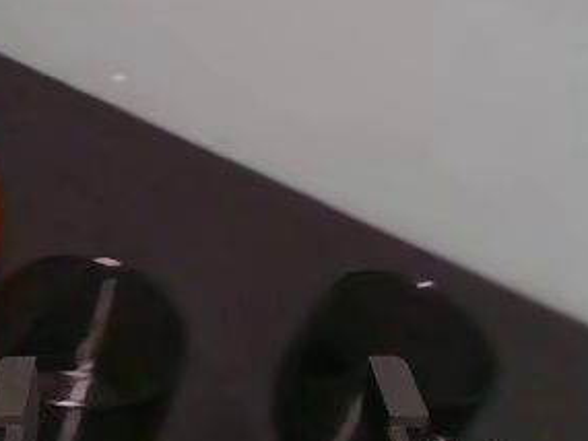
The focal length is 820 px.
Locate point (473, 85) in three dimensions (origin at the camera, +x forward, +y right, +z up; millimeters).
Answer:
(423, 90, 69)

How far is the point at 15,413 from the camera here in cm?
15.5

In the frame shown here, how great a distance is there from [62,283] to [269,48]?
21.0cm

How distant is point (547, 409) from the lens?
15.12 inches

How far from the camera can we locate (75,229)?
0.38 meters

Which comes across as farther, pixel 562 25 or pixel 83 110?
pixel 83 110

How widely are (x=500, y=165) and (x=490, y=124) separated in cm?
2.3

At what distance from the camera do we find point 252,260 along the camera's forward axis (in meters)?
0.40

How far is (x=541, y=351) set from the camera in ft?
1.36

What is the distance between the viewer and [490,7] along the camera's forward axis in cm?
40.2

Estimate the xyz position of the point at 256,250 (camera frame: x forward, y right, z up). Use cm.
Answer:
(40.8, -1.9, -1.4)

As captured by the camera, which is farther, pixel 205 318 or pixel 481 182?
pixel 481 182

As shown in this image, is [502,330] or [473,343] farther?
[502,330]

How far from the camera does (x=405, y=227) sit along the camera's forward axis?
47.4cm

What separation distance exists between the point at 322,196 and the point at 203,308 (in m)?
0.14

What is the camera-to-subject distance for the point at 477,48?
1.356ft

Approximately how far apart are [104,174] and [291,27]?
0.13 metres

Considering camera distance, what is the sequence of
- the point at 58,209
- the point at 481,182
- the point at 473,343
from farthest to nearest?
1. the point at 481,182
2. the point at 58,209
3. the point at 473,343

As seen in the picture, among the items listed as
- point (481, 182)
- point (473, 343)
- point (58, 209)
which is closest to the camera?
point (473, 343)

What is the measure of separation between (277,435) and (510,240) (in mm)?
198

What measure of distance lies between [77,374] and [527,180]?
0.25m

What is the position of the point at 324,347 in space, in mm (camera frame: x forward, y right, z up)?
(300, 10, -45)

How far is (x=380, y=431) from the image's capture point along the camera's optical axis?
0.557 ft
